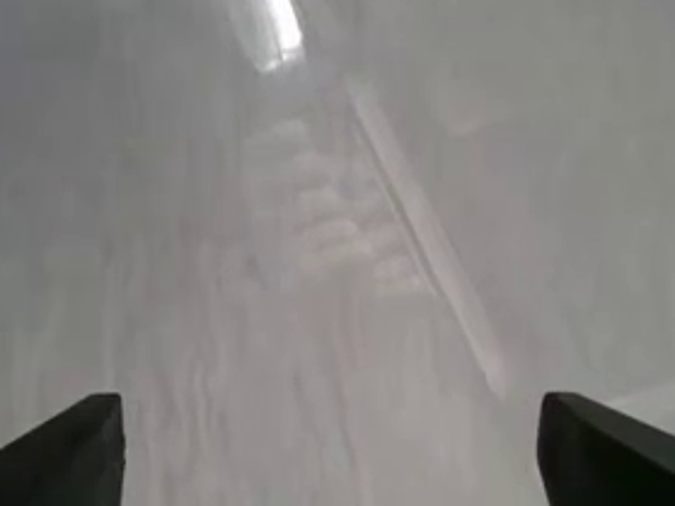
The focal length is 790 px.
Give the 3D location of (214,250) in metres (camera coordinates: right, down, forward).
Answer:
(-0.036, -0.001, 0.228)

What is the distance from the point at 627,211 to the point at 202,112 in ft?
0.433

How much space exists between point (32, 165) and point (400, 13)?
0.133 m

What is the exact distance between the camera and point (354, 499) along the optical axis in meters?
0.186

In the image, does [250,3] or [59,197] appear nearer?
[59,197]

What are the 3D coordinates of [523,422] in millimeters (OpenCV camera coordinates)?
(44, 41, 194)

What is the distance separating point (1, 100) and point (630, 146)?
20.5cm

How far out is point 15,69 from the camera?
27.8 cm

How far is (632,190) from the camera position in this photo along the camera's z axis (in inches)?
9.00

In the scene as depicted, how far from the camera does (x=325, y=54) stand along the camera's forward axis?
0.268 meters

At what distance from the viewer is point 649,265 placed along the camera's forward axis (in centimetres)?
21.5

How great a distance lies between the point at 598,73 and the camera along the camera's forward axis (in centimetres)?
25.3

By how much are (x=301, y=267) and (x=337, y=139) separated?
1.85 inches

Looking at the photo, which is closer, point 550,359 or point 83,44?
point 550,359

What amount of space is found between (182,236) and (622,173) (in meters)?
0.126

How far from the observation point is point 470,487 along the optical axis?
0.186 m

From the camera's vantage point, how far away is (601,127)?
241 millimetres

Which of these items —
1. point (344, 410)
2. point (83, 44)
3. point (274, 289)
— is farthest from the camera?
point (83, 44)

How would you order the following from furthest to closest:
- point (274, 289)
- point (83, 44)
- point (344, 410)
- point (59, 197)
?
point (83, 44)
point (59, 197)
point (274, 289)
point (344, 410)

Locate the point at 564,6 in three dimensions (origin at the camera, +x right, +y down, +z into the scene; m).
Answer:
(0.073, -0.080, 0.270)

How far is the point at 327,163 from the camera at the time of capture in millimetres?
242

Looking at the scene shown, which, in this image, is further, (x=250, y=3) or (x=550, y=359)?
(x=250, y=3)

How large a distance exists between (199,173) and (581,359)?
123 millimetres
